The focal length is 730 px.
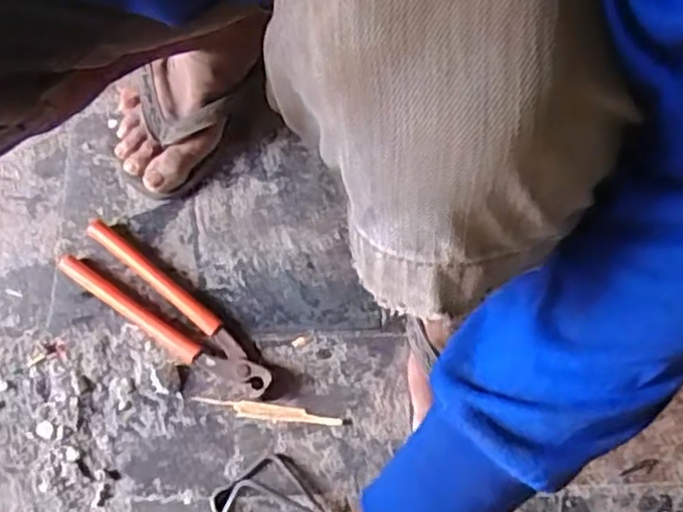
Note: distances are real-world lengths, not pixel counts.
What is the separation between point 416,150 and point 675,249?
11.1cm

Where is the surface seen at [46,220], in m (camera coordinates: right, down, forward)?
(-0.283, -0.034, 0.704)

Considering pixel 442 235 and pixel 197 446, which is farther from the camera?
pixel 197 446

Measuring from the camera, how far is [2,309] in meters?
0.673

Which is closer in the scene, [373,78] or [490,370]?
[373,78]

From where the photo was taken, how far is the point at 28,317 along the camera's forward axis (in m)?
0.668

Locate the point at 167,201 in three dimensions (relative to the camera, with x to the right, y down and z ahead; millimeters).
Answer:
(-167, -53, 704)

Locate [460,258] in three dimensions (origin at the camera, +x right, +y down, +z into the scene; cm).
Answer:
(3.9, 0.1, 24.0)

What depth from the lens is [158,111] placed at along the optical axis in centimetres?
67.9

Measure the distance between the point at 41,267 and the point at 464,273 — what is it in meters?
0.545

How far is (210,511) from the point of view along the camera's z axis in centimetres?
60.3

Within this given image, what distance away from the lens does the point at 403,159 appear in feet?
0.697

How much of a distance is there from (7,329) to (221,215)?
8.62 inches

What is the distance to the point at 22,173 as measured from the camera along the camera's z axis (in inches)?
28.54

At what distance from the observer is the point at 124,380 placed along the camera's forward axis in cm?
64.4

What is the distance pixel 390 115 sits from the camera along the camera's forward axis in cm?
20.5

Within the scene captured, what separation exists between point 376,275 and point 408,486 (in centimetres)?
11.0

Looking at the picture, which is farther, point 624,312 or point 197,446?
point 197,446

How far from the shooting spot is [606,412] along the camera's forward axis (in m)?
0.286

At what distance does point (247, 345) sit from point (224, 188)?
159 millimetres

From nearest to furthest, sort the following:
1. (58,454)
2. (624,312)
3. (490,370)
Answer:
(624,312) → (490,370) → (58,454)

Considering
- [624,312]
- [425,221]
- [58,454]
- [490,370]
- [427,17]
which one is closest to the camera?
[427,17]

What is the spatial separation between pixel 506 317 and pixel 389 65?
0.148 m
